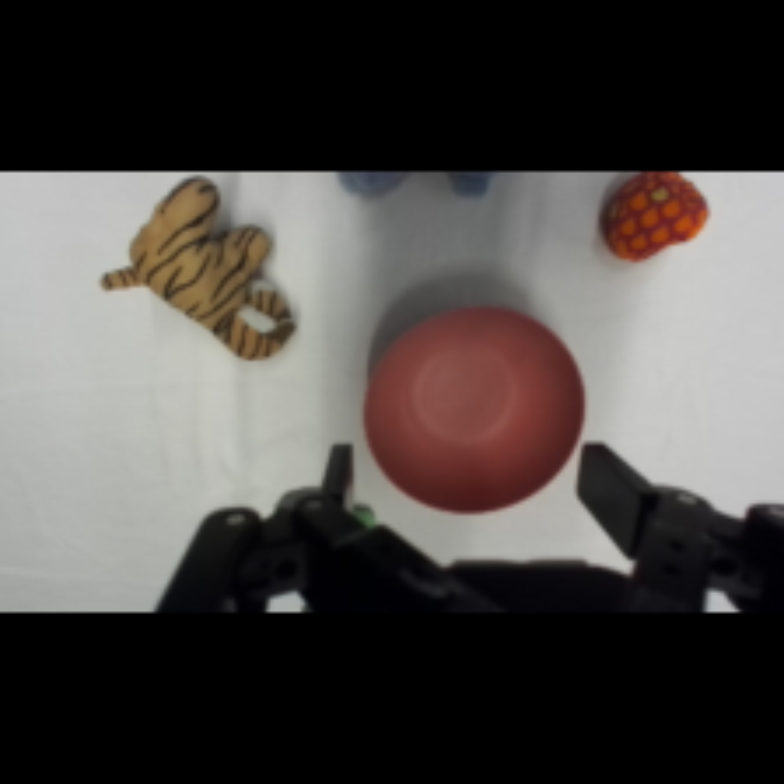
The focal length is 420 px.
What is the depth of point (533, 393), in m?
0.371
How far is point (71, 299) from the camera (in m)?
0.372
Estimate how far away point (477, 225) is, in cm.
35.1
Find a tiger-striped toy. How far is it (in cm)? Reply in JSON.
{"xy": [208, 278], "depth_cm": 30.4}
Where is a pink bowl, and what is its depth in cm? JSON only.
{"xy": [474, 411], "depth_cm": 39.0}
